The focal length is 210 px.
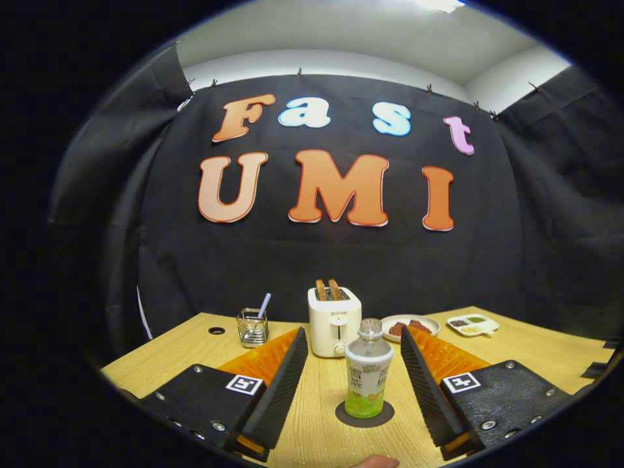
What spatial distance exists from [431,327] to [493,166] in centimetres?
99.9

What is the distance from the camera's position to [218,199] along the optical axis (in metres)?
0.693

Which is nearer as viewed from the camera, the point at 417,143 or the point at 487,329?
the point at 487,329

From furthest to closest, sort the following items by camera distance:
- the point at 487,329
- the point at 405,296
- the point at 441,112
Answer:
1. the point at 441,112
2. the point at 405,296
3. the point at 487,329

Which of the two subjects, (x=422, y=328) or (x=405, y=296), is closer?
(x=422, y=328)

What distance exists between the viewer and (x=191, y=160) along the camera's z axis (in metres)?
0.726

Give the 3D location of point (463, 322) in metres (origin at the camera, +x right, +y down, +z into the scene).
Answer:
(0.441, 0.308, 0.469)

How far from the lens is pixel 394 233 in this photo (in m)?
0.673

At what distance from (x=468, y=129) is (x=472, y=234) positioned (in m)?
0.715

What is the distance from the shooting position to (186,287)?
0.675 m

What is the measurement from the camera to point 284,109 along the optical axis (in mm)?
759

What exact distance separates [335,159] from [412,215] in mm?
356

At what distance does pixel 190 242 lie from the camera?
684 millimetres

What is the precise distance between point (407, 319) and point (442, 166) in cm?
71.5

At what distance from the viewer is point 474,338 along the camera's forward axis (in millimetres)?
366

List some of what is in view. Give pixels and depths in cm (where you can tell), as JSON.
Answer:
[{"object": "little tray", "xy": [472, 324], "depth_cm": 43.3}, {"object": "wire holder", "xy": [252, 326]}, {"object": "table", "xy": [537, 354]}, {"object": "bottle", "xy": [368, 376]}, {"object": "white toaster", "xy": [334, 320], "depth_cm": 39.3}, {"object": "small dark coaster", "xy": [366, 423]}]

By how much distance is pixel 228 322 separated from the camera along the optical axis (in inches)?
22.17

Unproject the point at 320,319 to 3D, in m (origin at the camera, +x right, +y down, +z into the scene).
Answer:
(0.010, 0.199, 0.403)
